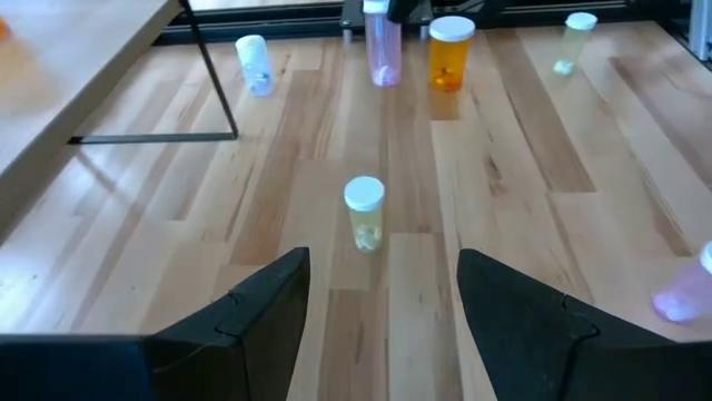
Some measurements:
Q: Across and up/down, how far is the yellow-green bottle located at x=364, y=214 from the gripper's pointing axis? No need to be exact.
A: 1 cm left and 4 cm down
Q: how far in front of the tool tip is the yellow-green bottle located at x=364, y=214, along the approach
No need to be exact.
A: 13 cm
